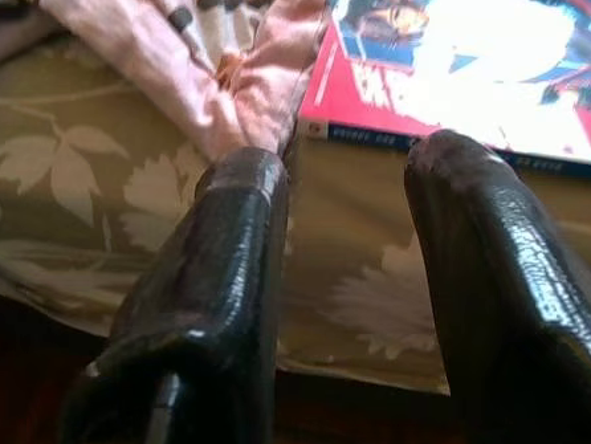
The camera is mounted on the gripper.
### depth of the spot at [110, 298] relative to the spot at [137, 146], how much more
93 millimeters

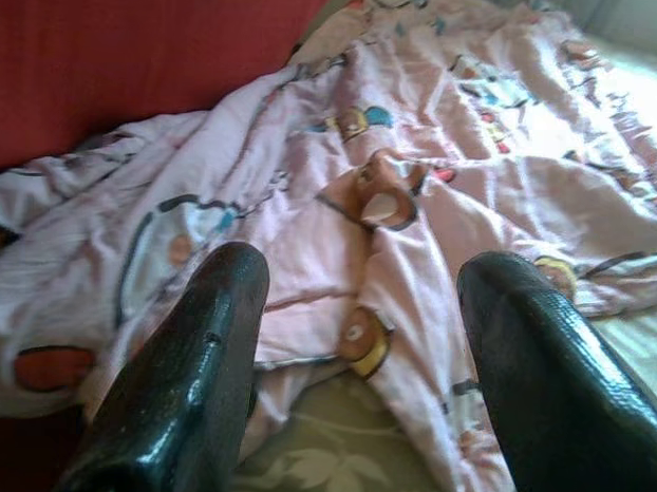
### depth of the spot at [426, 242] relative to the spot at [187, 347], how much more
363 millimeters

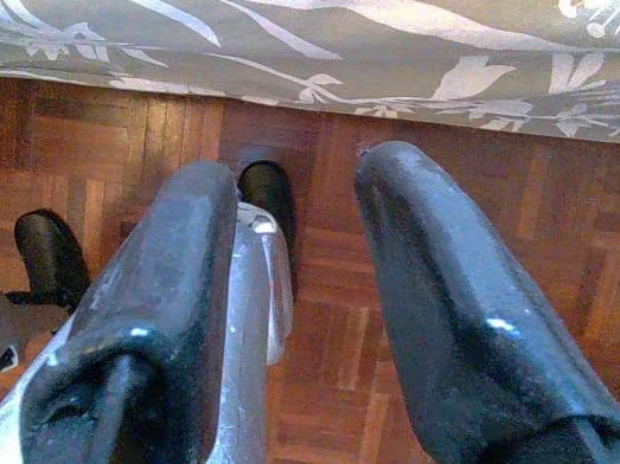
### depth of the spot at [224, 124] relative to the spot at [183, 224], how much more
564 millimeters

